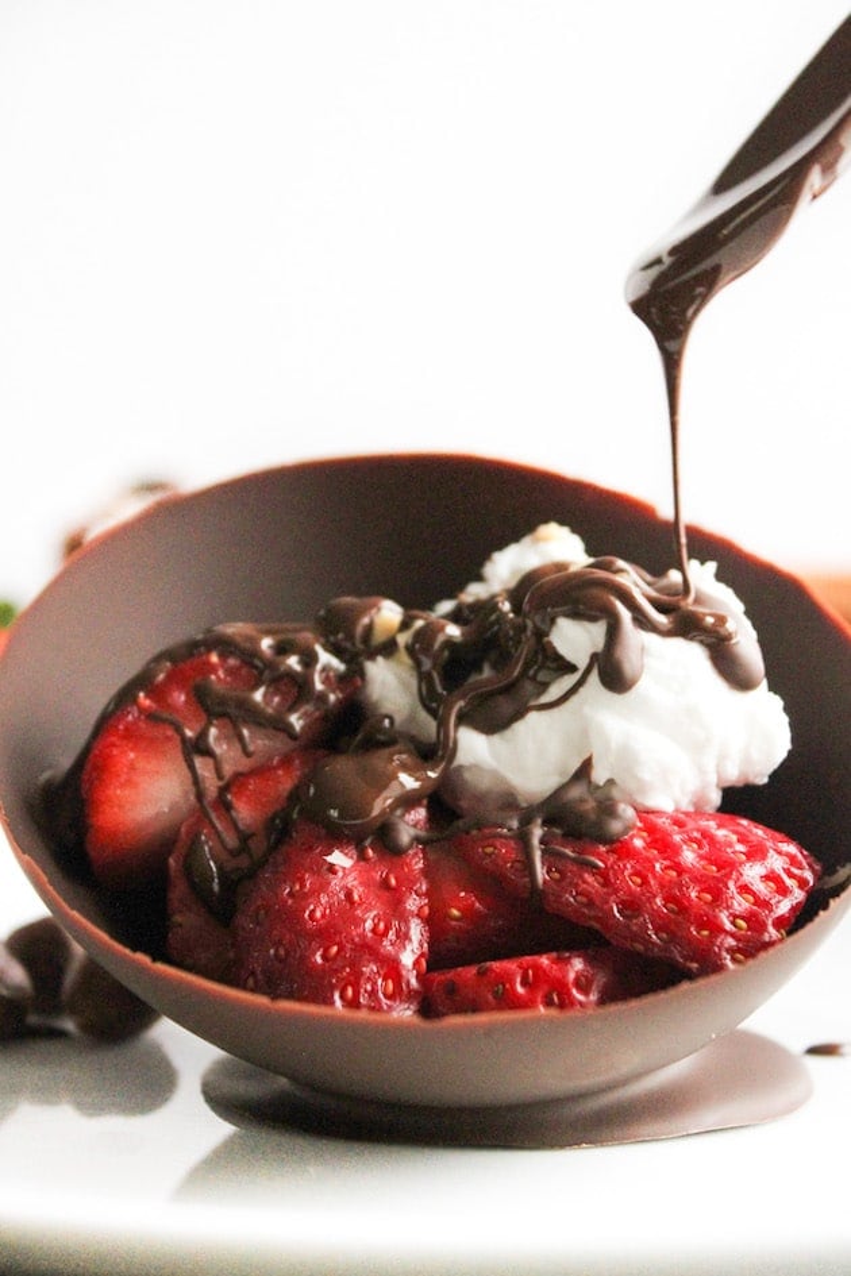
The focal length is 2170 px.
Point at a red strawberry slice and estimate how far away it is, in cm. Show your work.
Location: (667, 885)
Endpoints: (459, 849), (805, 898)
Size in the image = sqrt((805 - 459)^2 + (898 - 849)^2) = 349 px
Physical size ≈ 3.9 cm
Depth = focal length * physical size / size in the image = 2170 * 3.9 / 349 = 24.2 cm
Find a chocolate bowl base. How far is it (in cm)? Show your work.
Location: (554, 1122)
Endpoints: (214, 1111), (808, 1095)
Size in the image = sqrt((808 - 214)^2 + (1111 - 1095)^2) = 594 px
Physical size ≈ 6.9 cm
Depth = focal length * physical size / size in the image = 2170 * 6.9 / 594 = 25.2 cm
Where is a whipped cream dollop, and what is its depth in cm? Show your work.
Location: (595, 706)
Endpoints: (368, 674), (781, 706)
Size in the image = sqrt((781 - 368)^2 + (706 - 674)^2) = 414 px
Physical size ≈ 5.0 cm
Depth = focal length * physical size / size in the image = 2170 * 5.0 / 414 = 26.2 cm
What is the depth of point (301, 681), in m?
0.271
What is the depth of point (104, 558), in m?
0.294
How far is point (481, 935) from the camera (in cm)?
24.9
